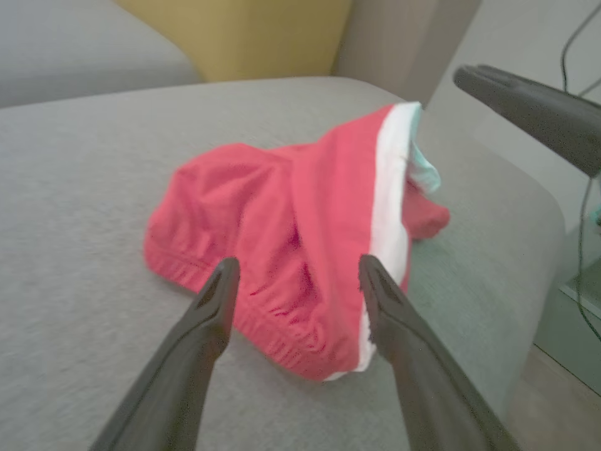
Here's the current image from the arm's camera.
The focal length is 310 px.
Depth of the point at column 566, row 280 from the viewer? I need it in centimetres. 71.2
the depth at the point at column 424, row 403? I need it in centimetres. 5.9
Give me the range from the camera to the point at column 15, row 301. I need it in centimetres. 15.1
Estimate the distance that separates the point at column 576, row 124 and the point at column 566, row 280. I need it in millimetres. 797
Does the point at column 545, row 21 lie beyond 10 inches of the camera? Yes.
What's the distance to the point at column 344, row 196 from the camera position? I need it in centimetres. 16.9
